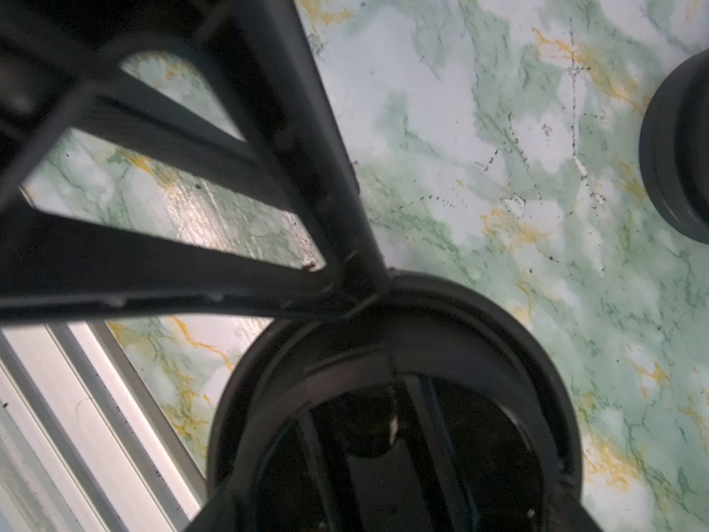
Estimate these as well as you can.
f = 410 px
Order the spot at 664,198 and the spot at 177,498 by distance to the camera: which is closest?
The spot at 664,198.

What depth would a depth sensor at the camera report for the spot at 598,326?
197 mm.

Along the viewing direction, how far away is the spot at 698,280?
191 mm.

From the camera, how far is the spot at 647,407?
198 mm.

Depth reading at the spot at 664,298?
193 mm.

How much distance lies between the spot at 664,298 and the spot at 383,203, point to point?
145 mm.

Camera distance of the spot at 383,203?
200 mm.

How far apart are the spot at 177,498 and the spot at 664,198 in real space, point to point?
278 mm.

